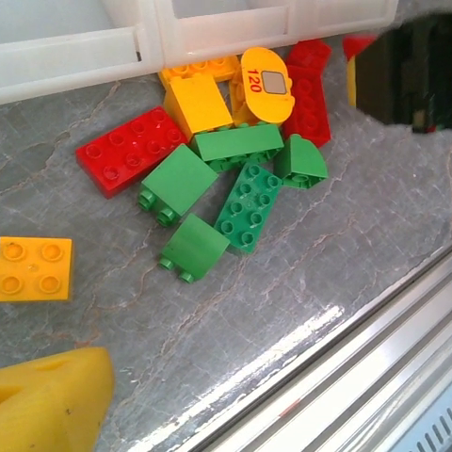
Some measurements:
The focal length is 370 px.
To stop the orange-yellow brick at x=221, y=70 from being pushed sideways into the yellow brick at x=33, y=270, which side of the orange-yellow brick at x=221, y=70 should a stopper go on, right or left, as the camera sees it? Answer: Left.
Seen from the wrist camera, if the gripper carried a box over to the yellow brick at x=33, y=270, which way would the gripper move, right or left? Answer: Left.
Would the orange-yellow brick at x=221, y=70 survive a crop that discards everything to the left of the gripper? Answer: No.
